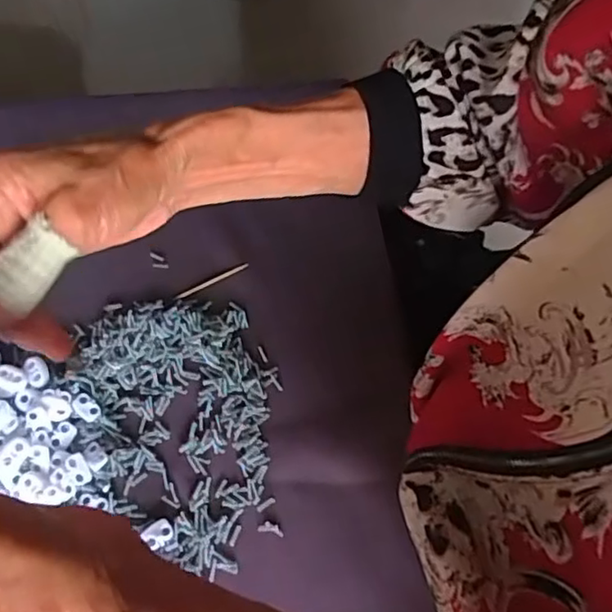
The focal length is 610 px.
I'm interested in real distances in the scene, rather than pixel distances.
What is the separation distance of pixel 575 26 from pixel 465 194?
96 millimetres

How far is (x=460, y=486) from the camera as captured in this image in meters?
0.327

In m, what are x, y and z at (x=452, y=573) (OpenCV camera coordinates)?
(0.066, 0.126, 0.311)

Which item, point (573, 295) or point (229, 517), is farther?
point (229, 517)

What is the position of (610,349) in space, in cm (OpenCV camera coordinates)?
(13.1, 1.9, 29.6)

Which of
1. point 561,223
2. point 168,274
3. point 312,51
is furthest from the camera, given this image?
point 312,51

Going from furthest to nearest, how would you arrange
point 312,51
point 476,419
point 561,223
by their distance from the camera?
point 312,51, point 476,419, point 561,223

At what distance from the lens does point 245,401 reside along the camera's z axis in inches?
15.71

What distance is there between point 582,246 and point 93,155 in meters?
0.230

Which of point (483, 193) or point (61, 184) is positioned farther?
point (483, 193)

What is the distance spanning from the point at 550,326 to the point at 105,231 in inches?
8.89

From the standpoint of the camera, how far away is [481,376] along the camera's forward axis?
1.176ft

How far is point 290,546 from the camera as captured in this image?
0.357 meters

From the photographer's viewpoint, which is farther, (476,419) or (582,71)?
(476,419)

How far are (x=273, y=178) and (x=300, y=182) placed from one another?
0.018 meters

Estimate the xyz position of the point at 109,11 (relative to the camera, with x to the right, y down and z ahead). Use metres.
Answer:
(-0.675, -1.010, 1.973)

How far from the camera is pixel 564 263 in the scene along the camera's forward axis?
32.3 centimetres

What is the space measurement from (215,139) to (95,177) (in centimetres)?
6.9

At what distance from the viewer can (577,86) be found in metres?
0.306

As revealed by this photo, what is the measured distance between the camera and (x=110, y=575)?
0.568 feet

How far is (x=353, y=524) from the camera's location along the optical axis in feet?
1.193

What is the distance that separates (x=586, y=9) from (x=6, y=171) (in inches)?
10.18

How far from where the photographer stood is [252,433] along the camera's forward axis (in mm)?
390
